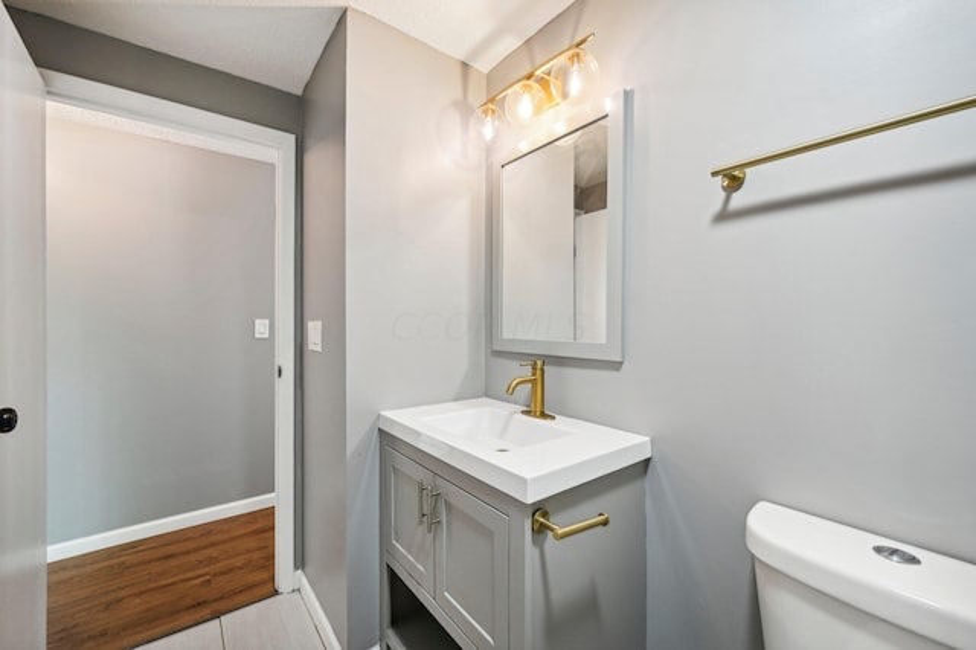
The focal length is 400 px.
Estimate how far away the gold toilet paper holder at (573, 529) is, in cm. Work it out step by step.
Endpoints: (532, 518), (609, 523)
Physical size ≈ 16.3 cm
Size in the image = √((609 - 532)² + (523 - 518)²) = 77 px
Distance from the camera = focal length × physical size / size in the image = 400 × 16.3 / 77 = 84.7 cm
